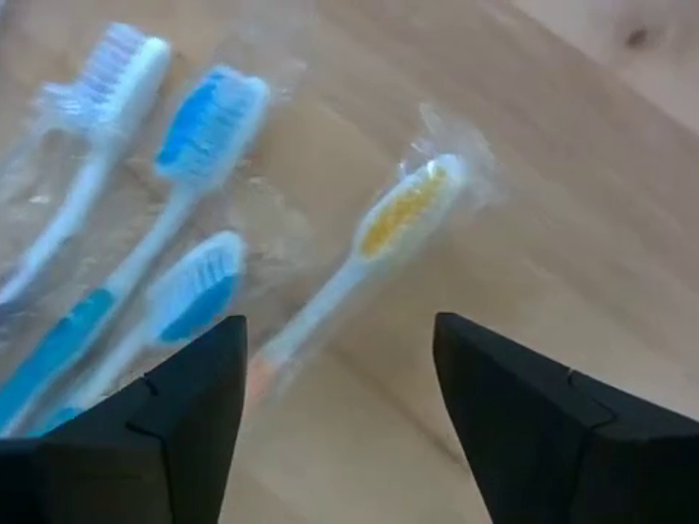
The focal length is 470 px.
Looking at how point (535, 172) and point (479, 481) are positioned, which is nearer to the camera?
point (479, 481)

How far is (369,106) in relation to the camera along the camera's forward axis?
118 millimetres

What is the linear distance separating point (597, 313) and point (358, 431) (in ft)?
0.221

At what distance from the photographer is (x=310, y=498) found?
5.18 inches

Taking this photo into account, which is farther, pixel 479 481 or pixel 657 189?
pixel 657 189

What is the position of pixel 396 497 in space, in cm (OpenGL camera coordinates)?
(1.3, -6.4, -13.1)

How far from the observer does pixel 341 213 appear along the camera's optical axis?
0.121 meters

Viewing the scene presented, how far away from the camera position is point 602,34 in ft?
0.376

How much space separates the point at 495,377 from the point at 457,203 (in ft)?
0.167

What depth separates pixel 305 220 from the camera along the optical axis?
0.398ft

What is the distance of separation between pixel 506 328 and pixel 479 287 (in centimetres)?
1.2

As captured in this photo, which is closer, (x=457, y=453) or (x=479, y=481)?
(x=479, y=481)

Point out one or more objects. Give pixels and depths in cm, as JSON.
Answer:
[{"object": "wrapped yellow-bristled toothbrush", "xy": [354, 270], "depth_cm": 12.2}]

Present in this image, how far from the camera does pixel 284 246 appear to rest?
0.399 ft

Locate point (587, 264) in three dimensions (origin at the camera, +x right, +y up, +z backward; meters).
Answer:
(0.058, 0.000, -0.121)

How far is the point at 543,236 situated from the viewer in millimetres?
121

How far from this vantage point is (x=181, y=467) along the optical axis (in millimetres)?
61

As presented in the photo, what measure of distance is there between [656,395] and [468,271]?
0.056m
